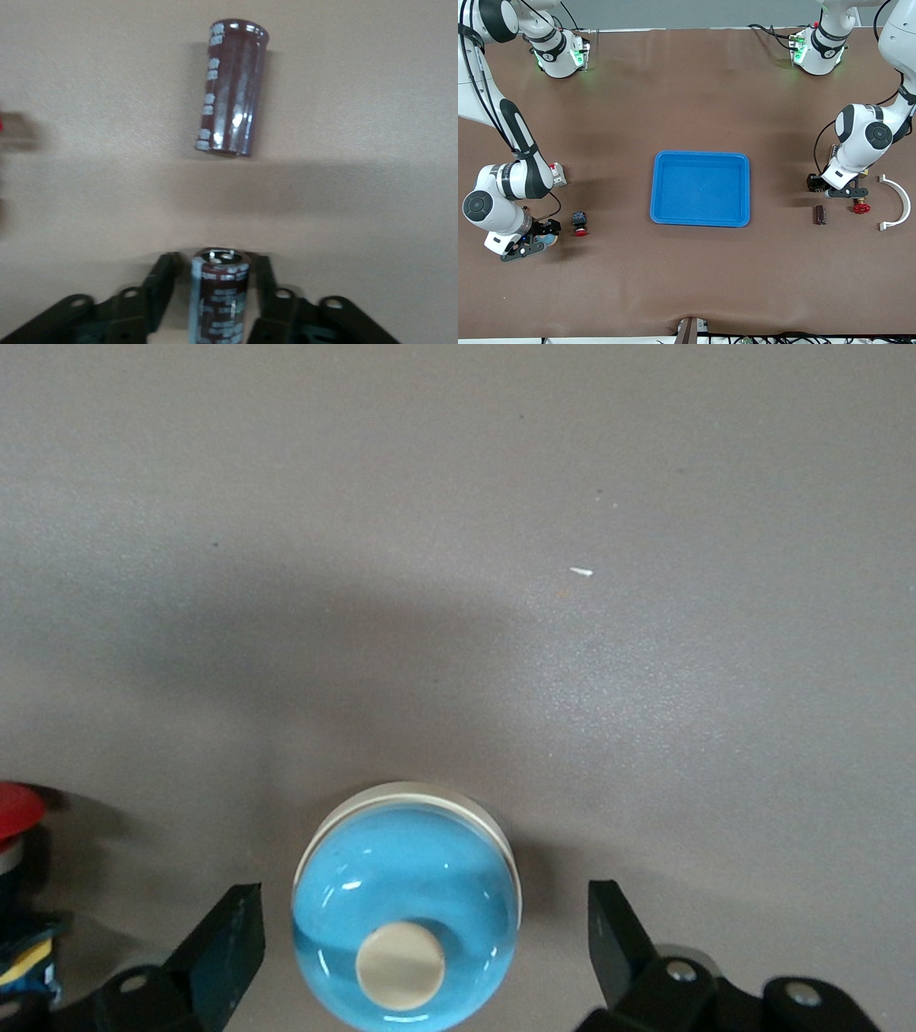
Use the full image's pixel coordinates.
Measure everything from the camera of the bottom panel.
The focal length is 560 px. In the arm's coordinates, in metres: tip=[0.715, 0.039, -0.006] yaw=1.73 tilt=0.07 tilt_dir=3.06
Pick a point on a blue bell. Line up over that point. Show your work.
Blue bell: pixel (408, 904)
Where the gripper would land: (424, 891)
Offset right in the image ≈ -0.002 m
Offset up in the image ≈ 0.012 m (measured parallel to the ground, though from here the point appears below the landing spot)
Image right, in the arm's axes = (cos(yaw), sin(yaw)) = (cos(1.73), sin(1.73)) = (-0.159, 0.987)
Image up, in the arm's axes = (-sin(yaw), cos(yaw)) = (-0.987, -0.159)
Move = offset right * image right + offset up * image up = -0.002 * (-0.159, 0.987) + 0.012 * (-0.987, -0.159) = (-0.012, -0.004) m
Target = tip + move = (0.715, 0.039) + (-0.012, -0.004) = (0.703, 0.035) m
Distance to move = sqrt((-0.012)^2 + (-0.004)^2) = 0.013 m
Lined up before moving (within 0.02 m)? 0.013 < 0.02, so yes
